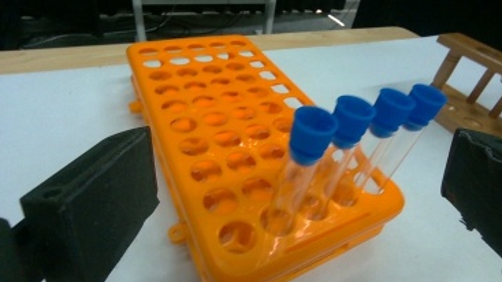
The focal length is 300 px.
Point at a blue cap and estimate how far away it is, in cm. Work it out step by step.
Position in the image: (313, 127)
Edges: (307, 164), (318, 108)
Apparent size = √((318 - 307)² + (164 - 108)²) = 57 px
Actual size ≈ 2.2 cm
Distance from the camera = focal length × actual size / apparent size = 300 × 2.2 / 57 = 11.6 cm
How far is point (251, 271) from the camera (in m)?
0.133
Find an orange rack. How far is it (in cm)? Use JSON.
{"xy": [216, 103], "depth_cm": 22.6}
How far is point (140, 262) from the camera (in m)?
0.175
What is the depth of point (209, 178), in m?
0.172
